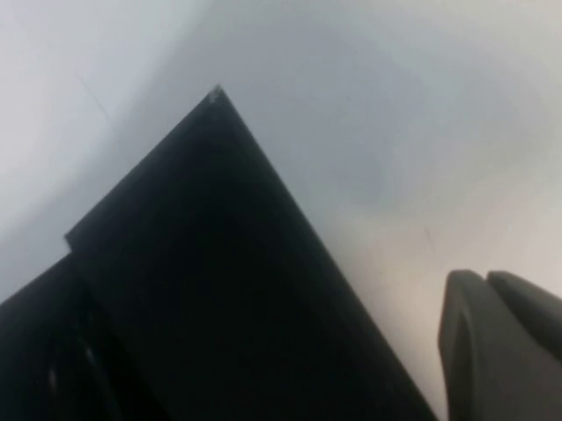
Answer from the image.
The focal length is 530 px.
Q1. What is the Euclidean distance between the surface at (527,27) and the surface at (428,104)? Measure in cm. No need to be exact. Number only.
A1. 4

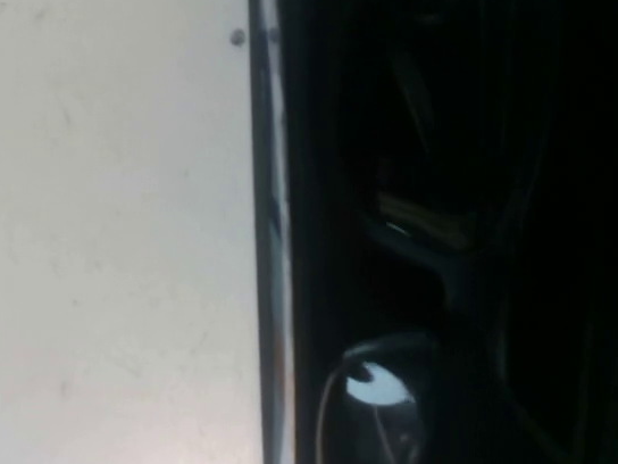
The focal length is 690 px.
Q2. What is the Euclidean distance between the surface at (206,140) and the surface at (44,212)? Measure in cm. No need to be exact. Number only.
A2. 4

